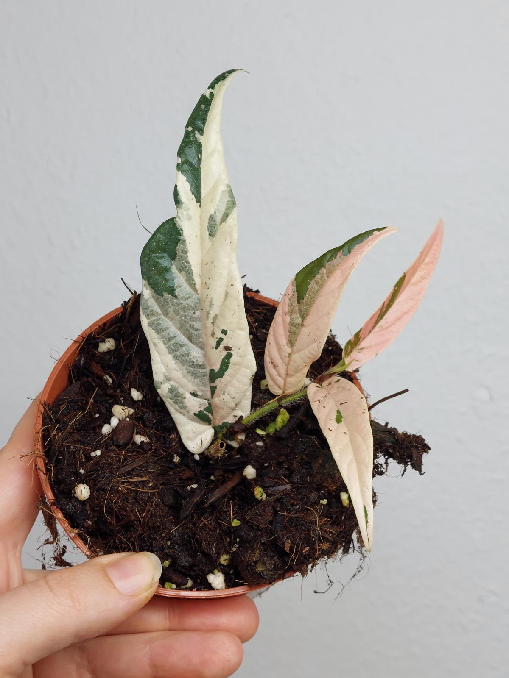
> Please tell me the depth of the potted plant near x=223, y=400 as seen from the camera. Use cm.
Measured from the camera, the potted plant near x=223, y=400 is 31.2 centimeters away.
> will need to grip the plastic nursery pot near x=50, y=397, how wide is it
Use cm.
Edge to edge, the plastic nursery pot near x=50, y=397 spans 12.1 centimeters.
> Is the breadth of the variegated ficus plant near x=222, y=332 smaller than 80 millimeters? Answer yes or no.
no
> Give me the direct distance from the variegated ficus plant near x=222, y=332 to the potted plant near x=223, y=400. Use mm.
Going straight from the variegated ficus plant near x=222, y=332 to the potted plant near x=223, y=400 covers 29 millimeters.
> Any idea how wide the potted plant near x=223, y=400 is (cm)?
The potted plant near x=223, y=400 is roughly 13.1 centimeters across.
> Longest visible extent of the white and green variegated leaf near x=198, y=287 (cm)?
Judging from the image, the white and green variegated leaf near x=198, y=287 is about 12.4 centimeters long.
